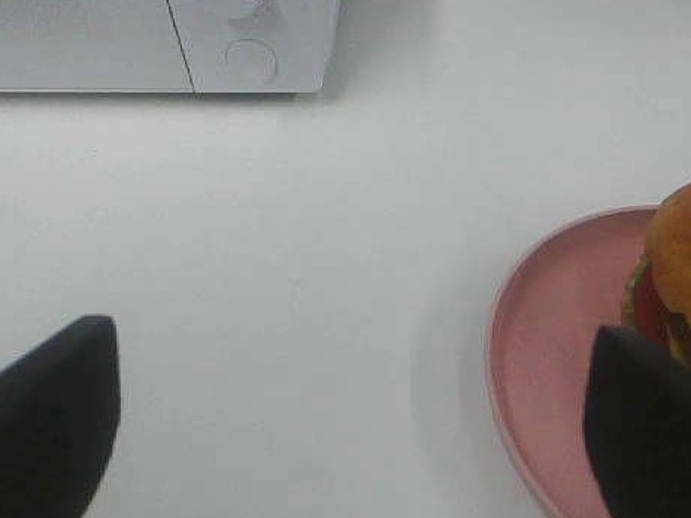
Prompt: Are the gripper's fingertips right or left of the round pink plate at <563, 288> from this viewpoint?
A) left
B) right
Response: A)

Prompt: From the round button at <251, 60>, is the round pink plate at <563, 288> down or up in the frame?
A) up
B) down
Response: B)

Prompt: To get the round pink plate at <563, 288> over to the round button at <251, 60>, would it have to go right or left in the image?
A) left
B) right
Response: A)

